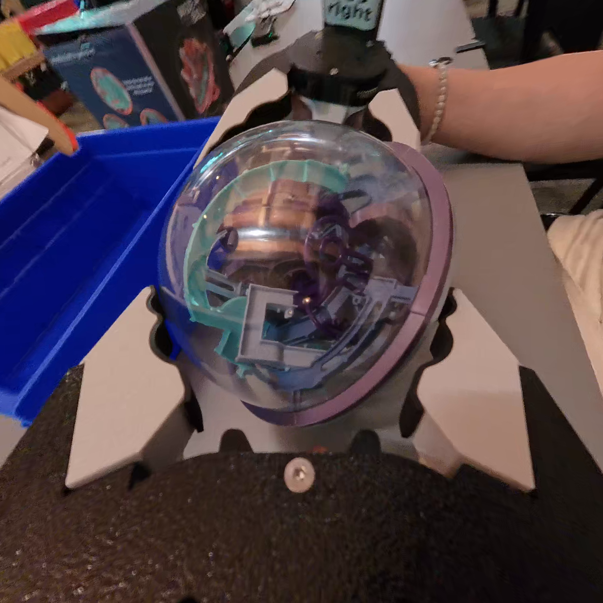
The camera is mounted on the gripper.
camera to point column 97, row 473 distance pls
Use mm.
54 mm.
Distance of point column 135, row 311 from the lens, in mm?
101 mm.
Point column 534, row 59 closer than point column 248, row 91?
No.
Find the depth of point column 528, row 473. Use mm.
54 mm.
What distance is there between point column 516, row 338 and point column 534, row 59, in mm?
976 mm.
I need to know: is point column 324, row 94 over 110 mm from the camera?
Yes.
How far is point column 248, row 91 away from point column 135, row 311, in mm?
179 mm.
